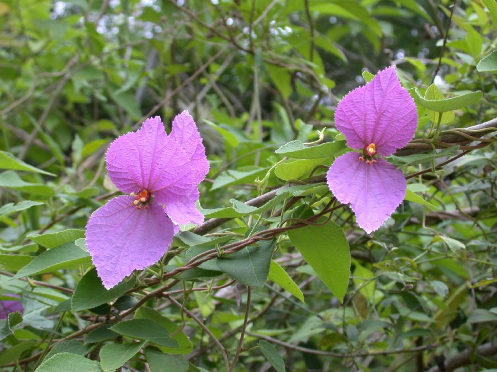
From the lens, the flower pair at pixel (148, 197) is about 37 cm away.
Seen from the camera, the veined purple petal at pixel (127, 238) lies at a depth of 35 cm.
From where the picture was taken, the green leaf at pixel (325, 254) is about 39 cm away.
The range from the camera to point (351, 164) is 35 cm.
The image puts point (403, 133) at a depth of 35 cm.
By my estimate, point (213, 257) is 39 cm from the camera.
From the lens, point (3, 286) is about 45 cm away.
